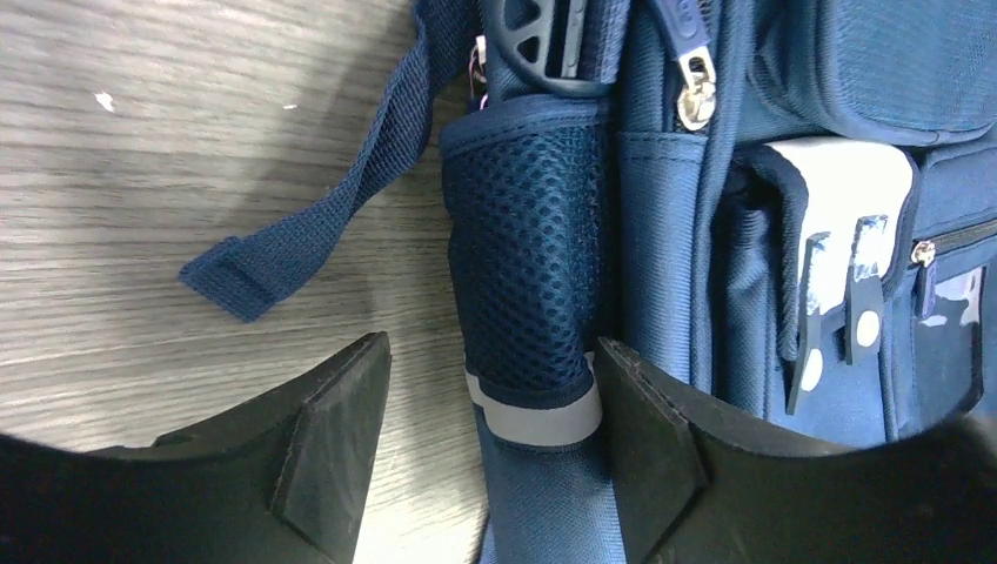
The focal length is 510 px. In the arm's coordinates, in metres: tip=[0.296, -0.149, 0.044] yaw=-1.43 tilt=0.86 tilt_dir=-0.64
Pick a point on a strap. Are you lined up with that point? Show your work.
Strap: pixel (254, 269)
Where the gripper would land if lowered straight down: (487, 345)
Error right in the picture ≈ -0.056 m
Error up in the picture ≈ 0.029 m
Picture right, in the arm's axes = (cos(yaw), sin(yaw)) = (cos(-1.43), sin(-1.43)) = (0.140, -0.990)
Picture up, in the arm's axes = (-sin(yaw), cos(yaw)) = (0.990, 0.140)
Move = error right × picture right + error up × picture up = -0.056 × (0.140, -0.990) + 0.029 × (0.990, 0.140) = (0.021, 0.060) m
Goal = tip + move = (0.296, -0.149) + (0.021, 0.060) = (0.317, -0.089) m
Length of the move = √(0.021² + 0.060²) = 0.064 m
Lined up (within 0.02 m)? 0.064 ≥ 0.02, so no
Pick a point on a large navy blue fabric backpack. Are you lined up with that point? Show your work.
Large navy blue fabric backpack: pixel (721, 155)
Where the gripper would land if lowered straight down: (487, 345)
Error right in the picture ≈ 0.038 m
Error up in the picture ≈ 0.055 m
Picture right, in the arm's axes = (cos(yaw), sin(yaw)) = (cos(-1.43), sin(-1.43)) = (0.140, -0.990)
Picture up, in the arm's axes = (-sin(yaw), cos(yaw)) = (0.990, 0.140)
Move = error right × picture right + error up × picture up = 0.038 × (0.140, -0.990) + 0.055 × (0.990, 0.140) = (0.060, -0.030) m
Goal = tip + move = (0.296, -0.149) + (0.060, -0.030) = (0.356, -0.179) m
Length of the move = √(0.060² + (-0.030)²) = 0.067 m
Lined up (within 0.02 m)? 0.067 ≥ 0.02, so no
